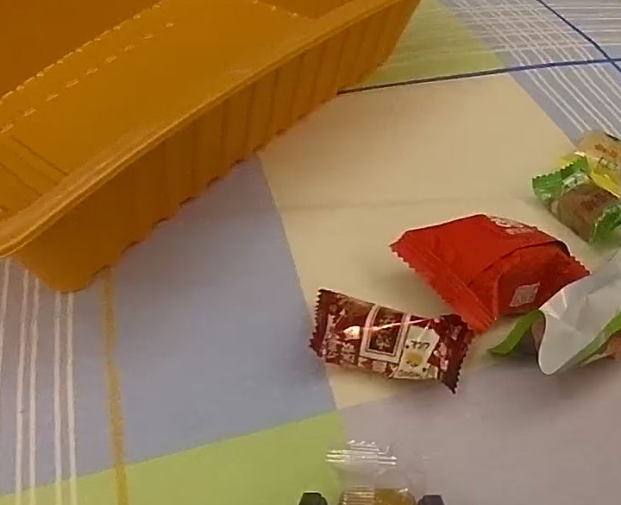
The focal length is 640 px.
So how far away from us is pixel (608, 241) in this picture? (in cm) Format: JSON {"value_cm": 24.7}
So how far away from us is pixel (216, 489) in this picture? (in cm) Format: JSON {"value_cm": 18.1}
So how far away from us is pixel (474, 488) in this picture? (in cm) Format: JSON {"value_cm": 17.7}
